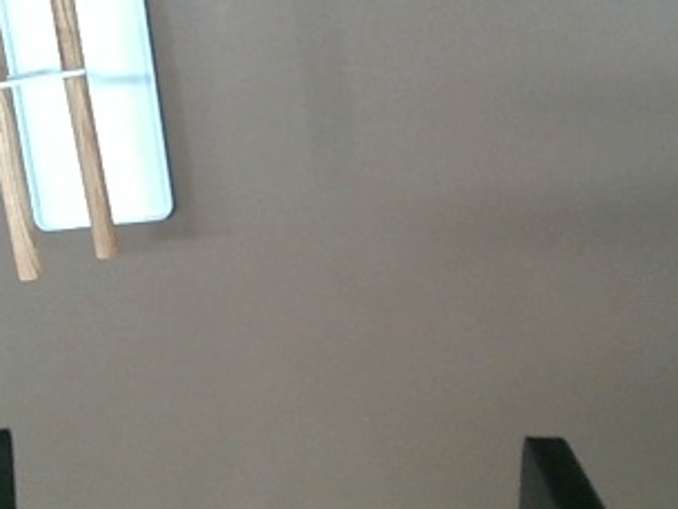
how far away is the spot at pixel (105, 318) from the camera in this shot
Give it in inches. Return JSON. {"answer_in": 26.4}
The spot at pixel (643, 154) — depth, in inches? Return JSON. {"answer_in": 24.5}
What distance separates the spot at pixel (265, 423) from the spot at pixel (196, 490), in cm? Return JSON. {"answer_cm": 8.2}
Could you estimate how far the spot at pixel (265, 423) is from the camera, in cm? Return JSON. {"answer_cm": 69.2}
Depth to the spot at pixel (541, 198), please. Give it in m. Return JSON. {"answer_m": 0.635}
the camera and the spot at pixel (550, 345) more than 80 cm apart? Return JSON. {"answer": false}
